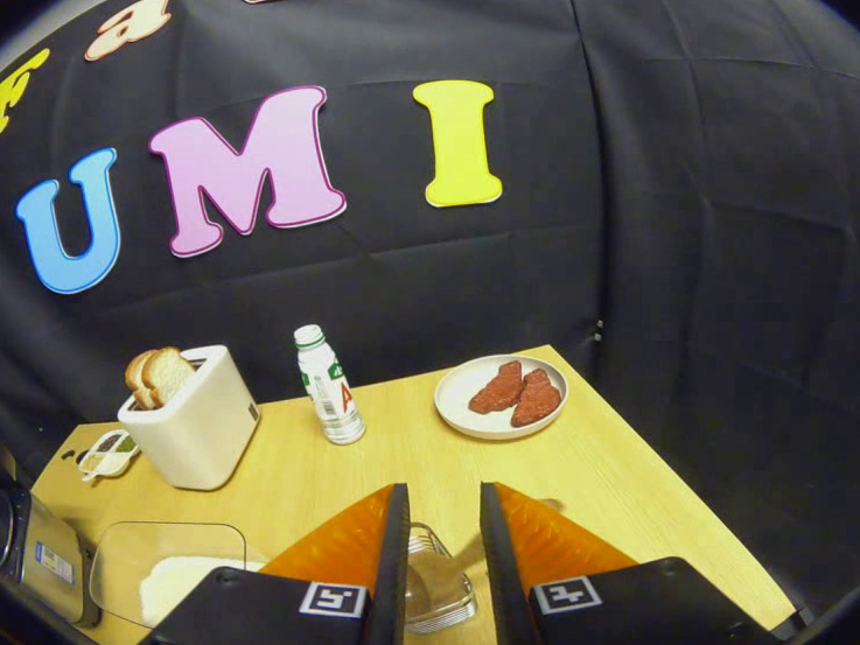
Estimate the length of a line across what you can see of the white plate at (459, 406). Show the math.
Physical size ≈ 20.5 cm
Edges: (434, 402), (567, 393)
Size in the image = √((567 - 434)² + (402 - 393)²) = 133 px
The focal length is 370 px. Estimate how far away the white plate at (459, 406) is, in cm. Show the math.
Depth = focal length · physical size / size in the image = 370 · 20.5 / 133 = 57.0 cm
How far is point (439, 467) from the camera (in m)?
0.447
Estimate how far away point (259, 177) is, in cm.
58.5
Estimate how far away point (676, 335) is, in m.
0.684
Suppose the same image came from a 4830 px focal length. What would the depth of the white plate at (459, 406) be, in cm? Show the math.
Depth = focal length · physical size / size in the image = 4830 · 20.5 / 133 = 744.5 cm
